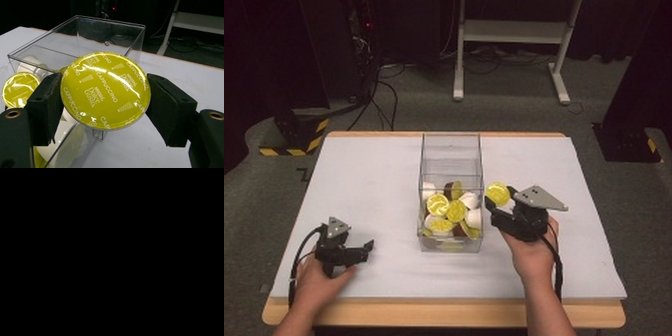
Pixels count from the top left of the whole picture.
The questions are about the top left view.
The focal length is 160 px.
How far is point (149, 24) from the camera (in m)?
1.481
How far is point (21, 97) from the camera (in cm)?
20.6
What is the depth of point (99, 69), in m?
0.088
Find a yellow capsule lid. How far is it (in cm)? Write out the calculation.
Pixel: (104, 91)
Edge pixels: (60, 91), (150, 91)
Apparent size = 150 - 60 = 90 px
Real size ≈ 4.7 cm
Distance = focal length × real size / apparent size = 160 × 4.7 / 90 = 8.4 cm
